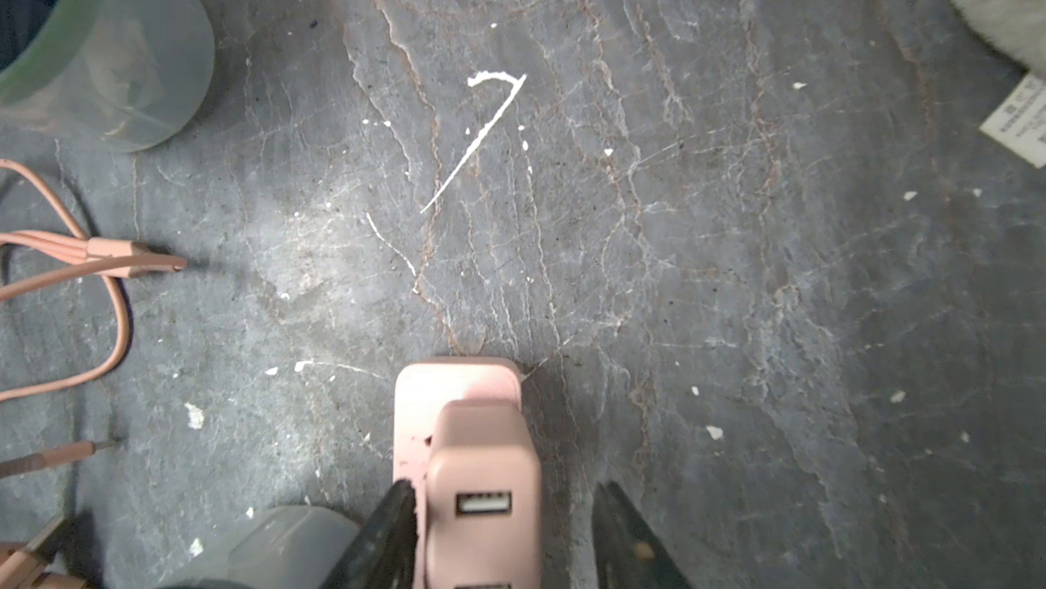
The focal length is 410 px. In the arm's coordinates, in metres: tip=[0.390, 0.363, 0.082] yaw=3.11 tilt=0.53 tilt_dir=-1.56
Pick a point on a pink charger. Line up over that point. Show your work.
Pink charger: at (483, 532)
Where the gripper would land: (513, 498)
Offset right in the picture ≈ -0.005 m
Offset up in the picture ≈ 0.000 m
Picture right, in the arm's axes = (cos(yaw), sin(yaw)) = (cos(3.11), sin(3.11)) = (-1.000, 0.032)
Picture up, in the arm's axes = (-sin(yaw), cos(yaw)) = (-0.032, -1.000)
Move = offset right × picture right + offset up × picture up = -0.005 × (-1.000, 0.032) + 0.000 × (-0.032, -1.000) = (0.005, 0.000) m
Target = tip + move = (0.390, 0.363) + (0.005, 0.000) = (0.395, 0.363) m
Length of the move = √(0.005² + 0.000²) = 0.005 m
Lined up to begin with (within 0.02 m)? 0.005 < 0.02, so yes
